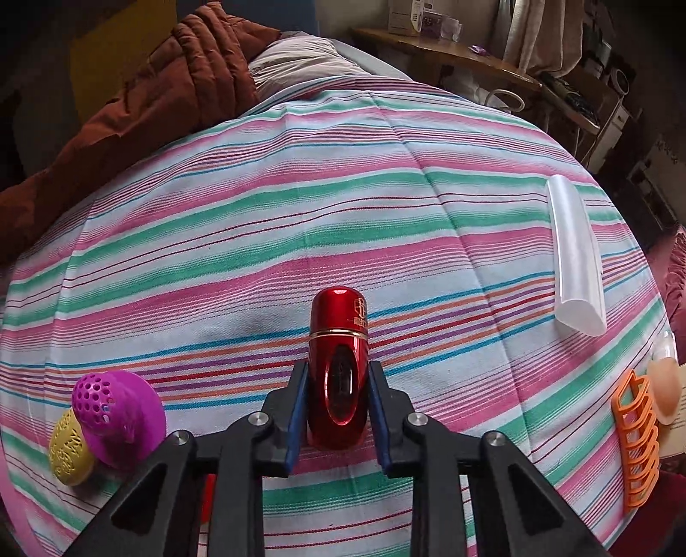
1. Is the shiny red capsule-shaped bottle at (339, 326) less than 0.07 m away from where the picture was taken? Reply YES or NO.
NO
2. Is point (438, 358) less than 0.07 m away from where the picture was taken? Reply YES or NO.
NO
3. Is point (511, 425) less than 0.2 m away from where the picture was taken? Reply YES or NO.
YES
